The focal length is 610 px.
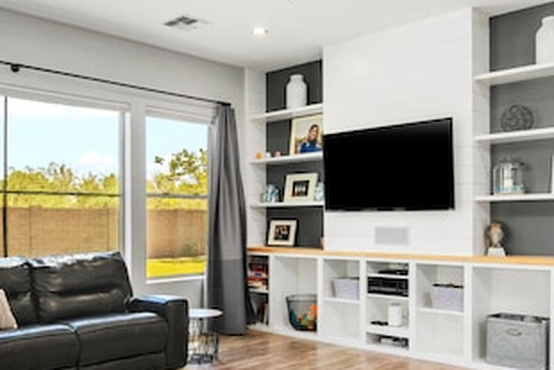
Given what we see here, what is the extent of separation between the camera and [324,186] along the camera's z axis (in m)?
6.14

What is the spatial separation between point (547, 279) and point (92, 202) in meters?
3.92

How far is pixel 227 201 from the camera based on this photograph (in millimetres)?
6424

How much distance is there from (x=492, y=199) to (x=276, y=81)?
2942mm

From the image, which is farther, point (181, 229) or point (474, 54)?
point (181, 229)

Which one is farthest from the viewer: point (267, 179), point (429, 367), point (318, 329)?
point (267, 179)

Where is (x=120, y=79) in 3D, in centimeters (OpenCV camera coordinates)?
(-146, -96, 569)

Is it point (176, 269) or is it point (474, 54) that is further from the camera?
point (176, 269)

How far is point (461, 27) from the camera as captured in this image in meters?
5.35

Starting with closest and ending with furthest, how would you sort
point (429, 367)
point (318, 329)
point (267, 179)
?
point (429, 367) → point (318, 329) → point (267, 179)

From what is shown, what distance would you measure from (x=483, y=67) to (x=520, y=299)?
1.93m

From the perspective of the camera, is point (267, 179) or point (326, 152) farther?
point (267, 179)

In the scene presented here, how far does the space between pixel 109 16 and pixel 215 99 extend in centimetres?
169

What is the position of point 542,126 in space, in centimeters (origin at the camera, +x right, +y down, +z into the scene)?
(210, -44, 525)

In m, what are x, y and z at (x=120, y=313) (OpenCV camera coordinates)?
(-1.21, 0.99, 4.55)

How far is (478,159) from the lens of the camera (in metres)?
5.28

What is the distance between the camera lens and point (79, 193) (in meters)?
5.46

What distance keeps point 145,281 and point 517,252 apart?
3.32 metres

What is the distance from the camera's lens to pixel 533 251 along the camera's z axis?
5200mm

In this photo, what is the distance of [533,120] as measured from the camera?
527 cm

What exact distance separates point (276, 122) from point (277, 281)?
1.83 m

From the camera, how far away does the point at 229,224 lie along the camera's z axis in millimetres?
6389

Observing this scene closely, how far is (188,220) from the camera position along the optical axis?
6436mm
